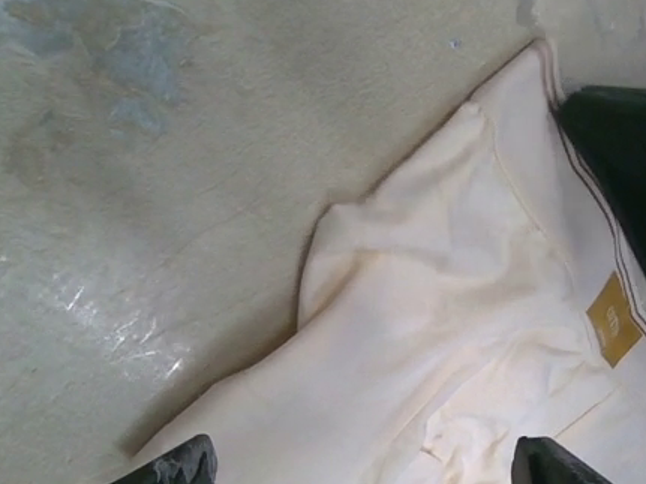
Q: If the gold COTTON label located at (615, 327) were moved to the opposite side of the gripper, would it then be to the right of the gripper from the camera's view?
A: no
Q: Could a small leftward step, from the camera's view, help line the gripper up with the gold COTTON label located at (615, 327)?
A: no
